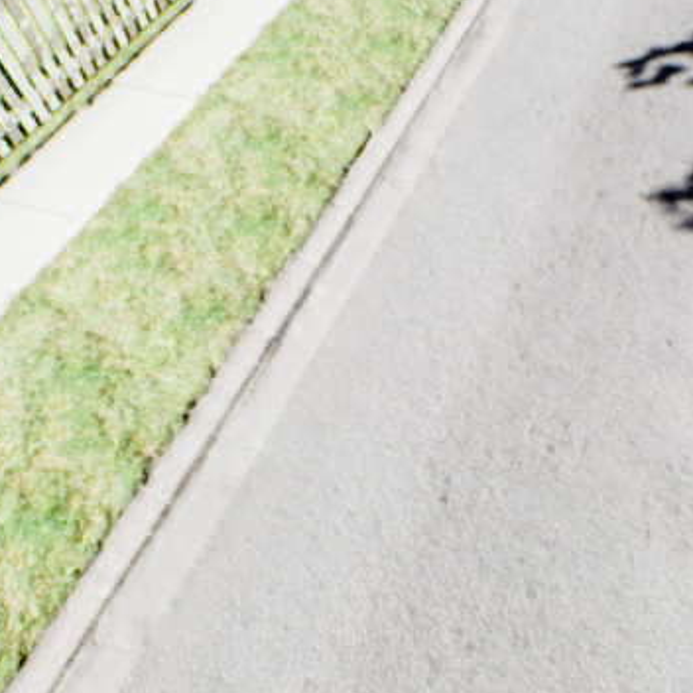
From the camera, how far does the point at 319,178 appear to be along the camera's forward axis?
217 inches

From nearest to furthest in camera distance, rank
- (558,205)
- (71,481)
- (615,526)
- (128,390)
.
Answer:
(615,526) < (71,481) < (128,390) < (558,205)

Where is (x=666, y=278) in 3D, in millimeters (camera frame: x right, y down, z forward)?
(2325, -487, 4355)

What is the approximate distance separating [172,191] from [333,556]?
359 cm

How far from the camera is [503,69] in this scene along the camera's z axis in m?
6.19

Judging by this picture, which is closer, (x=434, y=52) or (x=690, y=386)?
(x=690, y=386)

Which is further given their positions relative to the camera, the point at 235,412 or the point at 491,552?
the point at 235,412

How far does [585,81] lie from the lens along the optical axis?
5.85 meters

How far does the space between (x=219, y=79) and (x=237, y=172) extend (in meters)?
1.53

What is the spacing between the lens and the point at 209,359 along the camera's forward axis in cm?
456

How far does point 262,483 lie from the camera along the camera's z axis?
4.04 metres

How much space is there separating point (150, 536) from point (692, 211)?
4.52 metres

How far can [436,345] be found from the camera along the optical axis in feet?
14.4

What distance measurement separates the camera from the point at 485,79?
6148mm

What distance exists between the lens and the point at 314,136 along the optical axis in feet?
19.3

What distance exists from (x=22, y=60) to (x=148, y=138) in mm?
1417

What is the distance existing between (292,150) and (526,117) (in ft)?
7.03

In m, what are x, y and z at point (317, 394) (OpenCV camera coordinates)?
(-0.17, 0.34, 4.35)

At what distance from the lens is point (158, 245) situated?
537 cm

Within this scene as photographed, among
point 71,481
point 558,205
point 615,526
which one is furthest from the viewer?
point 558,205

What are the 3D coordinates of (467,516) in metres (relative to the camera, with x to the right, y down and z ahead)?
(0.73, 1.01, 3.63)

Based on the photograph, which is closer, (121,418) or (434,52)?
(121,418)

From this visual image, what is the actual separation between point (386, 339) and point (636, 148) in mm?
2801
